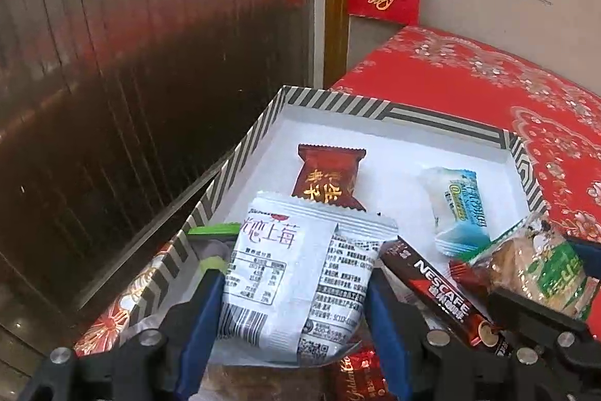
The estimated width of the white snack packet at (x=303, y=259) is 5 cm.
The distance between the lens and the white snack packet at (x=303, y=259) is 11 cm.
